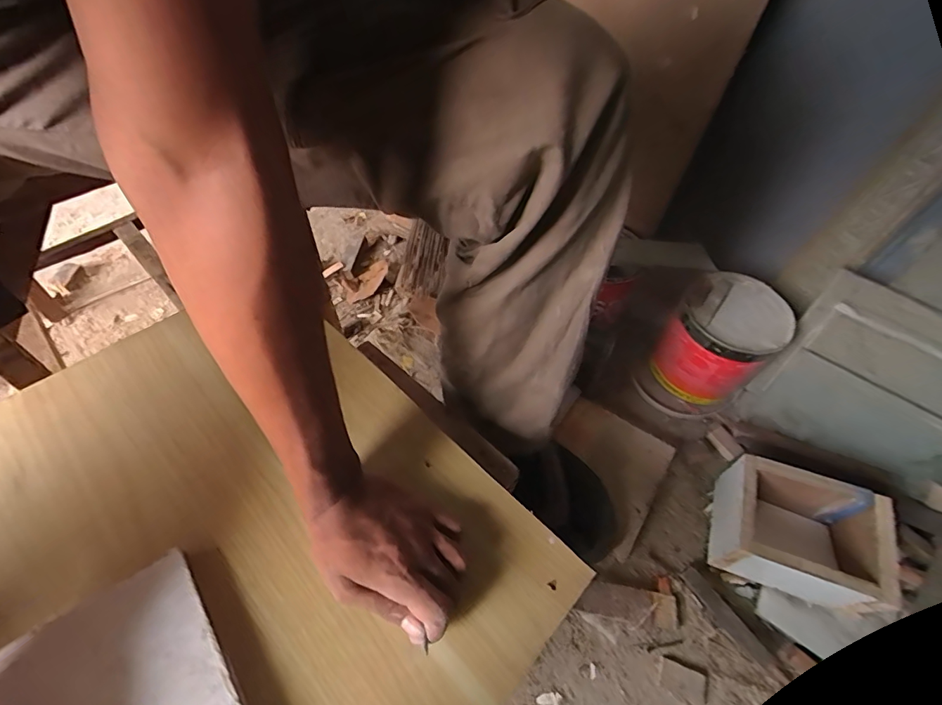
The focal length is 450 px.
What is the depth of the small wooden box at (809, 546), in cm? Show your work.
Edges: (710, 506), (899, 565)
True size ≈ 25.3 cm
Apparent size = √((899 − 710)² + (565 − 506)²) = 198 px
Depth = focal length × true size / apparent size = 450 × 25.3 / 198 = 57.5 cm
